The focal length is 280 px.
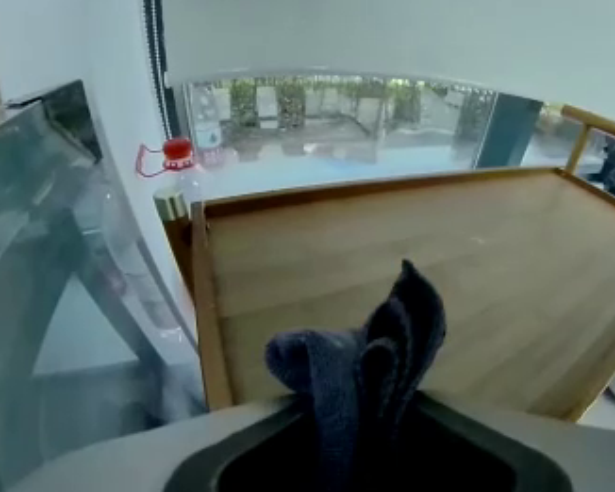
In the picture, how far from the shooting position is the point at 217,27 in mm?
358

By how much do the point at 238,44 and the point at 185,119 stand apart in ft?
0.66

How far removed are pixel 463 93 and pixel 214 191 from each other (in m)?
0.82

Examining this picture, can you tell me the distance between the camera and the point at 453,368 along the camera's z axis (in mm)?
155

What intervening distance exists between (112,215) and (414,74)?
52.4cm

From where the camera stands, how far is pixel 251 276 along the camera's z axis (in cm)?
21.9

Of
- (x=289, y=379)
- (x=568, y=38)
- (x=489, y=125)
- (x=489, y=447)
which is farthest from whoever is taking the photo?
(x=489, y=125)

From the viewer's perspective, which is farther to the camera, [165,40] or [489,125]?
[489,125]

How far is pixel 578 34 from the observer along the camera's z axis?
0.45 metres

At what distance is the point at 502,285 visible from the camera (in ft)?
0.69

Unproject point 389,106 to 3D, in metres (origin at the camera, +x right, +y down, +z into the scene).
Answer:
(0.232, -0.418, 0.769)

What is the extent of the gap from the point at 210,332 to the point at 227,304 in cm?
3.3

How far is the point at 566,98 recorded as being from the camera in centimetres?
57.2

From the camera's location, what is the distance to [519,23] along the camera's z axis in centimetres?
42.3

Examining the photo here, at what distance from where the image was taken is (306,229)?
267 millimetres

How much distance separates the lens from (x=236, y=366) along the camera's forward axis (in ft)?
0.52

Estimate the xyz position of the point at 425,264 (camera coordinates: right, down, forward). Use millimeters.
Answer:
(101, 16, 231)

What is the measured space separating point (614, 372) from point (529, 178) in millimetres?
386

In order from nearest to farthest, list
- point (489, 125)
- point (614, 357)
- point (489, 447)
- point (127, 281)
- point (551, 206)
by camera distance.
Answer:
point (489, 447) < point (614, 357) < point (127, 281) < point (551, 206) < point (489, 125)

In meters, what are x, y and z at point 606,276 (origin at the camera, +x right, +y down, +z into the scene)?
(0.317, 0.033, 0.204)

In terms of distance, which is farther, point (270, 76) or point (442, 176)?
point (270, 76)
